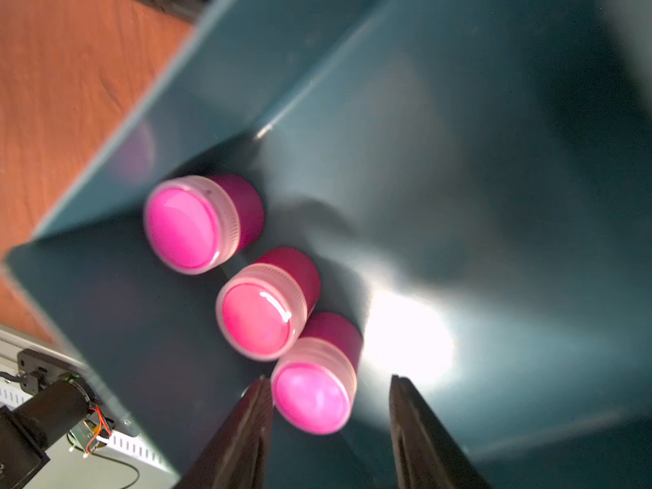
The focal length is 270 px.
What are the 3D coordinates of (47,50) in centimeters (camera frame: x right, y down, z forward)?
(-27.3, -17.8, 27.5)

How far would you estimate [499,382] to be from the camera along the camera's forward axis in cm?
12.9

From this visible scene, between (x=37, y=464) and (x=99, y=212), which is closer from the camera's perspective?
(x=99, y=212)

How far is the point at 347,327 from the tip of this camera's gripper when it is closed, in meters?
0.041

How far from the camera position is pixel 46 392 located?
1.180ft

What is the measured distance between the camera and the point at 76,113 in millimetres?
288

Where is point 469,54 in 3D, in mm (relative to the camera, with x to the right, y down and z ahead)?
(55, -68, 102)

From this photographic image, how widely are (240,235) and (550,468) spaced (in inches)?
6.51

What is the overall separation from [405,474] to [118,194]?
130mm

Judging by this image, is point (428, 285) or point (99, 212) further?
point (428, 285)

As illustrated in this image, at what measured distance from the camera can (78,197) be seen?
89 millimetres

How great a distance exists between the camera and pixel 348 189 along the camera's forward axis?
0.409ft

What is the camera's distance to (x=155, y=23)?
250mm

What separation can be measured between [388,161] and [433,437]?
0.093 meters

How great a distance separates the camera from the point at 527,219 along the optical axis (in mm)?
112

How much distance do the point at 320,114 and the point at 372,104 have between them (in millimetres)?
23

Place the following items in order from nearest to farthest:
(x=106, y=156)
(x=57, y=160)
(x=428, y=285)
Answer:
1. (x=106, y=156)
2. (x=428, y=285)
3. (x=57, y=160)

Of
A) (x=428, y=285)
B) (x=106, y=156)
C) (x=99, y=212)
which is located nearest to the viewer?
(x=106, y=156)

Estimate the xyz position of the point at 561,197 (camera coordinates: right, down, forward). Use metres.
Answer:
(0.096, -0.018, 0.108)

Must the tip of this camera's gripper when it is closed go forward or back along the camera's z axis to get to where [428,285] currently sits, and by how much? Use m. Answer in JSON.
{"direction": "forward", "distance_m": 0.032}

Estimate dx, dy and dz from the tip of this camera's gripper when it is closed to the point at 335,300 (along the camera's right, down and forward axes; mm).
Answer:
(1, -23, 45)

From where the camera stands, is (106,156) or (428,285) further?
(428,285)

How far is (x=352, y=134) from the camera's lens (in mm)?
118

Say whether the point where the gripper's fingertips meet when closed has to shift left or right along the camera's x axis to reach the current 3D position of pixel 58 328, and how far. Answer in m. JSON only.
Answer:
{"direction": "left", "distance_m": 0.088}

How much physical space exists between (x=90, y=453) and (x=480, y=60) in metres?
0.627

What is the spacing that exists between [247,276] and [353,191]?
57 millimetres

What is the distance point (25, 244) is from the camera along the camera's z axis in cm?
9.3
